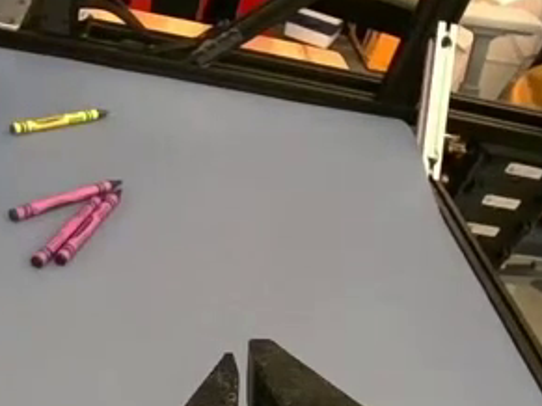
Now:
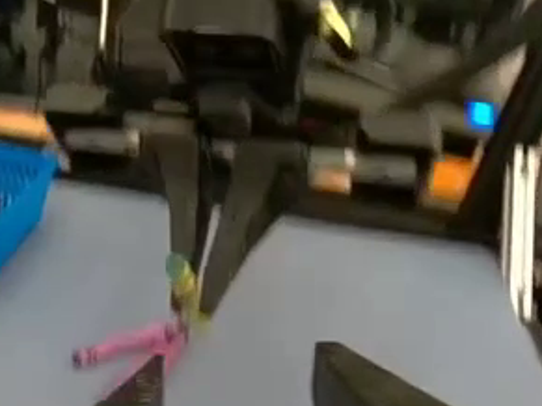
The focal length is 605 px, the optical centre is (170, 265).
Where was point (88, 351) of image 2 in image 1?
[25, 208]
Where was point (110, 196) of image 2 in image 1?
[42, 59]
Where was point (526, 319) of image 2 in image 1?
[436, 190]
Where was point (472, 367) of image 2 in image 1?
[379, 227]
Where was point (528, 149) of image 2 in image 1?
[451, 21]
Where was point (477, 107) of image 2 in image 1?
out of view
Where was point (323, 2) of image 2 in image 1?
out of view
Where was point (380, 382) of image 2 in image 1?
on the gripper
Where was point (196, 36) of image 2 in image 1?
out of view
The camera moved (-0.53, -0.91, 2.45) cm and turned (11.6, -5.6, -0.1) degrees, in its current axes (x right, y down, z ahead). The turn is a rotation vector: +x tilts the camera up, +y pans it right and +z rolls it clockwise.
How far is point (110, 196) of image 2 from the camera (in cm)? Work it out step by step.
Same point in image 1: (42, 59)
Lens distortion: small
Without the rotation = (42, 59) rotated by (-11.6, 5.6, 0.1) degrees = (108, 190)
Shift in y = 190 - 196 = -6 px, too small to triangulate
Depth: about 59.1 cm
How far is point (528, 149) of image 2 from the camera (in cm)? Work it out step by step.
Same point in image 1: (451, 21)
Lens distortion: small
Without the rotation = (451, 21) rotated by (-11.6, 5.6, 0.1) degrees = (507, 146)
Shift in x = 507 - 528 = -21 px
Pixels from centre = 507 - 170 = 337 px
Depth = (focal length * move right - pixels from centre * move ahead) / shift = (605 * (-0.53) - 337 * 2.45) / (-21) = (-320.65 - 825.65) / (-21) = -1146.3 / (-21) = 54.6 cm
